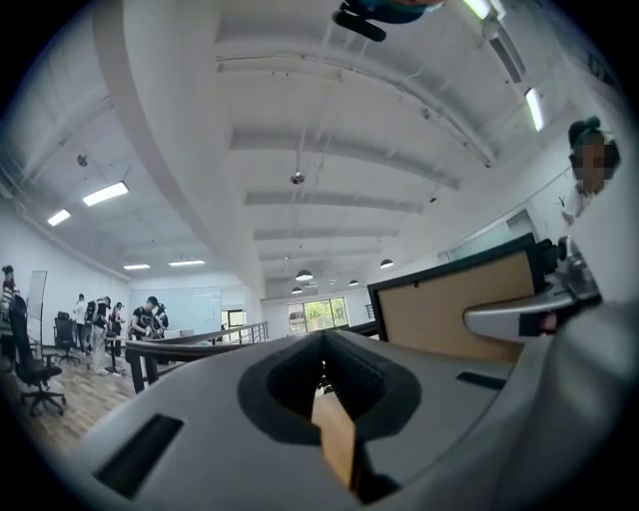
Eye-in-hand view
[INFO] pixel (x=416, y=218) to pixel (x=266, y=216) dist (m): 3.67
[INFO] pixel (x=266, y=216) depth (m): 2.98
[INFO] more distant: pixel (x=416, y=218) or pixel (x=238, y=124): pixel (x=416, y=218)
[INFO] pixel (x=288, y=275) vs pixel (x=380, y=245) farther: pixel (x=288, y=275)
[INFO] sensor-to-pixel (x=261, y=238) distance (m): 3.42
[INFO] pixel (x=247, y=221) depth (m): 2.96
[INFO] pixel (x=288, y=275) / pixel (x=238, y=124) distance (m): 4.36
